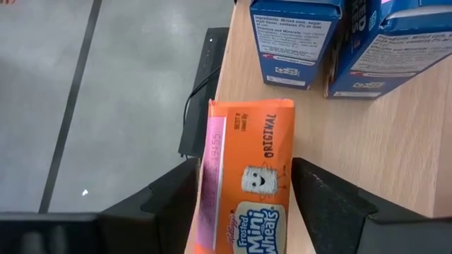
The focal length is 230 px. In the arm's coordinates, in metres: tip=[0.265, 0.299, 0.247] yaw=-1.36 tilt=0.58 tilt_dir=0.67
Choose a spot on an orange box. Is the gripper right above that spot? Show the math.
Orange box: pixel (248, 176)
Where the gripper would land: (248, 168)
Gap right in the image ≈ 0.004 m
Gap up in the image ≈ -0.002 m
Image right, in the arm's axes = (cos(yaw), sin(yaw)) = (cos(-1.36), sin(-1.36)) = (0.209, -0.978)
Image up, in the arm's axes = (-sin(yaw), cos(yaw)) = (0.978, 0.209)
Move = gap right × image right + gap up × image up = 0.004 × (0.209, -0.978) + (-0.002) × (0.978, 0.209) = (-0.001, -0.004) m
New position = tip + move = (0.265, 0.299) + (-0.001, -0.004) = (0.264, 0.295) m
Length of the move = √((-0.001)² + (-0.004)²) = 0.004 m
Lined up (within 0.02 m)? 0.004 < 0.02, so yes
